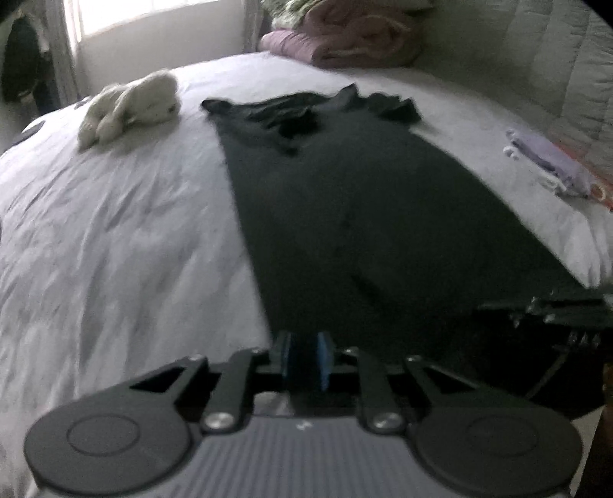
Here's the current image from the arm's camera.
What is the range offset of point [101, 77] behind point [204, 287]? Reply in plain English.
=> By about 1.253 m.
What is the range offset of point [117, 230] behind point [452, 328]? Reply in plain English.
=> By about 0.077 m.
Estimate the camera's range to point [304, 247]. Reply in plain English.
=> Looks like 0.247 m.
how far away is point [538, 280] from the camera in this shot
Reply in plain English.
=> Approximately 0.227 m.
